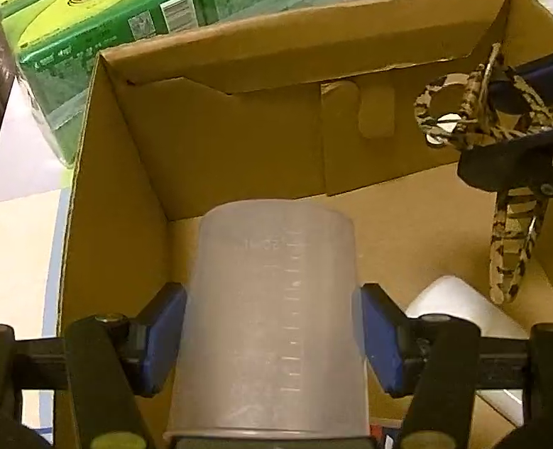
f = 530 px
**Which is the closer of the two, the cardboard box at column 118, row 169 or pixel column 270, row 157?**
That's the cardboard box at column 118, row 169.

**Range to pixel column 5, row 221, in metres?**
Roughly 0.34 m from the viewpoint.

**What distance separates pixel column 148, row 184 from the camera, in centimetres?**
Somewhere near 28 cm.

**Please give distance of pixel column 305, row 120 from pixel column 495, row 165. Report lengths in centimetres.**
13 cm or so.

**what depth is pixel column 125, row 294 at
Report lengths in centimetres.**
Its depth is about 21 cm.

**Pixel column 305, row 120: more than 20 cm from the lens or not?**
Yes.

